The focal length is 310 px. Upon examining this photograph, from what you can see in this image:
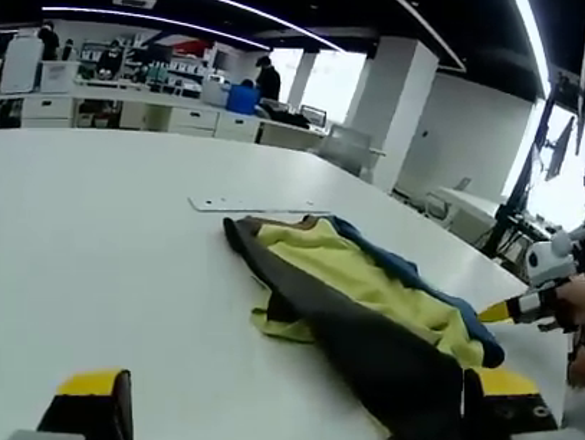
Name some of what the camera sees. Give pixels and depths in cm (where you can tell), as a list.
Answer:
- thin pale strip (259, 204): 55.3 cm
- white table (7, 253)
- garment (360, 318): 24.9 cm

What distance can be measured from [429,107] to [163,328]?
551.5 cm

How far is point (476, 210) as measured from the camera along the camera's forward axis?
1.96 meters

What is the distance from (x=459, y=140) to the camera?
4.35m

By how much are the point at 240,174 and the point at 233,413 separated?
590mm

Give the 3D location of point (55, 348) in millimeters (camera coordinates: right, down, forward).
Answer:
(-181, 92, 162)

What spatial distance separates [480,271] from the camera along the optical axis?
61.6 centimetres

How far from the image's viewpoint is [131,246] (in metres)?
0.32

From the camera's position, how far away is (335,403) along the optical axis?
20.5cm

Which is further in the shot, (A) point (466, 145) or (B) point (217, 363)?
(A) point (466, 145)

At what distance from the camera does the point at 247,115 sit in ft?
8.30

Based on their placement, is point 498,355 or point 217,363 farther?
point 498,355

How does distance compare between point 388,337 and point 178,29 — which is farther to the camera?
point 178,29

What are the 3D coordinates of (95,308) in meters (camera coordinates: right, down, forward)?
(-0.173, 0.073, 0.217)

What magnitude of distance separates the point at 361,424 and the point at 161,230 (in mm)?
326

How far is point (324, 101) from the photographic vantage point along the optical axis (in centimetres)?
565.5

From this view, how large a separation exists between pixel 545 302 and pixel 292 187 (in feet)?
1.91

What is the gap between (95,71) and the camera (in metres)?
4.27
